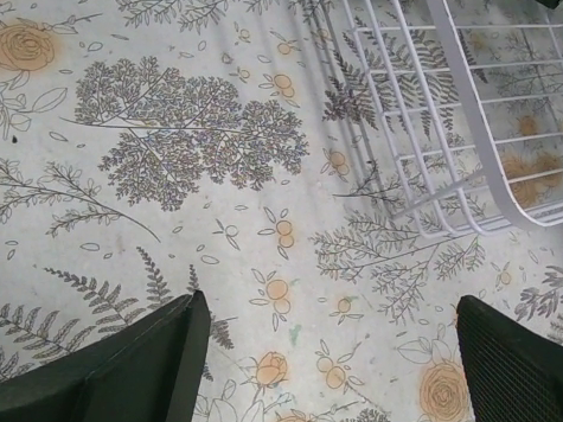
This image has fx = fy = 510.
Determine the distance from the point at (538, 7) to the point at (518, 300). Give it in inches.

Looks like 10.8 inches.

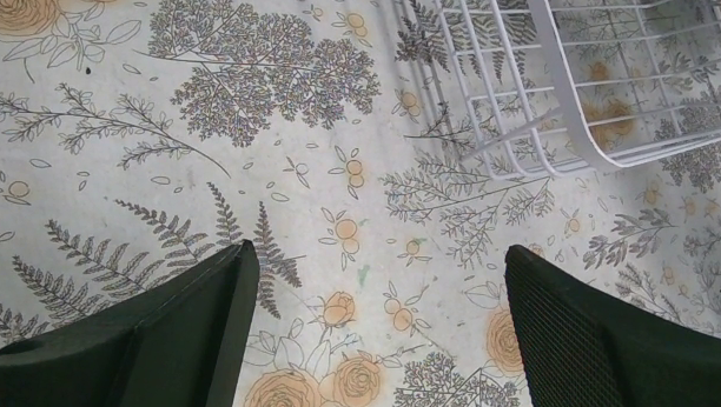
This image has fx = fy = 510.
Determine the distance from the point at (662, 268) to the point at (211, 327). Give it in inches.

Looks like 14.9 inches.

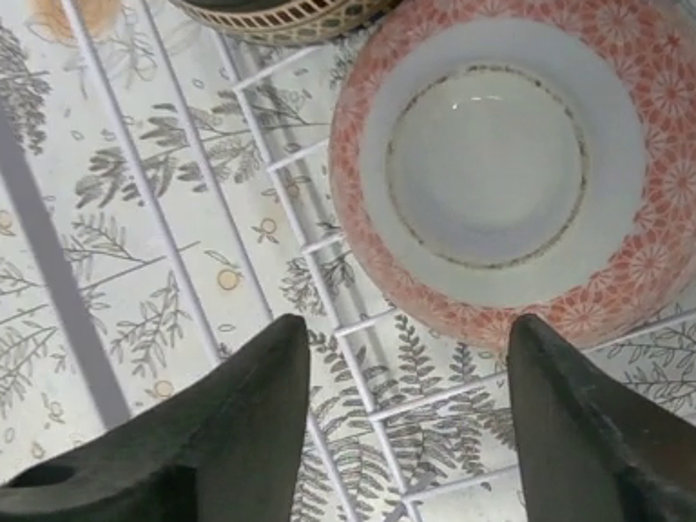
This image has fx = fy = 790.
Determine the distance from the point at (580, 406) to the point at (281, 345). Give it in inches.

Looks like 2.0 inches.

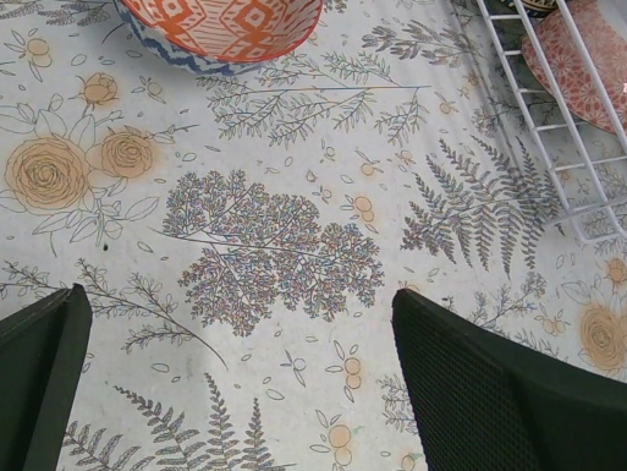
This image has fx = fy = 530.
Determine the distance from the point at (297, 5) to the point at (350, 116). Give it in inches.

Looks like 3.1 inches.

